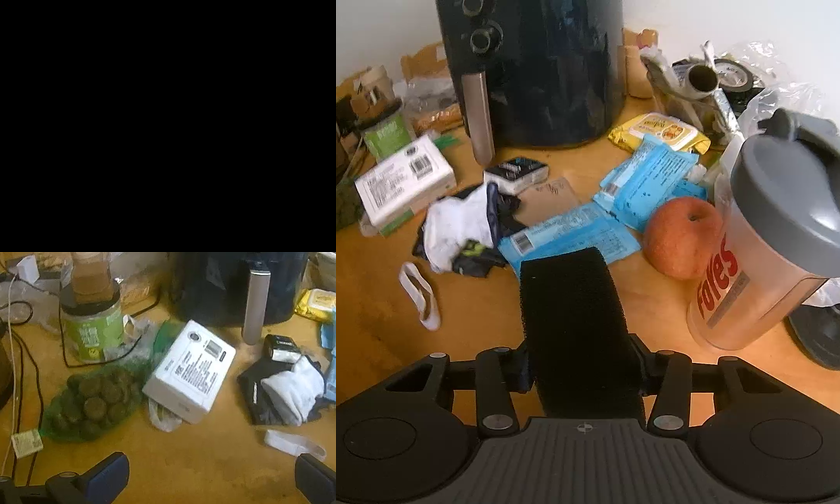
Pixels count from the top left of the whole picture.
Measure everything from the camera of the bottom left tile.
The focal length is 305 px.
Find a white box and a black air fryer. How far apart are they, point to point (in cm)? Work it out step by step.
White box: pixel (189, 370), depth ≈ 38.9 cm
Black air fryer: pixel (243, 253), depth ≈ 42.8 cm
Gap in the image plane ≈ 19.5 cm
Depth gap = 42.8 - 38.9 = 3.9 cm
Total distance = sqrt(gap in the image plane^2 + depth gap^2) = sqrt(19.5^2 + 3.9^2) = 19.9 cm
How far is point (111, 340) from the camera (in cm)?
44.6
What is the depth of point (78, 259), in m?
0.362
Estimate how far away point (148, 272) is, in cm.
59.4
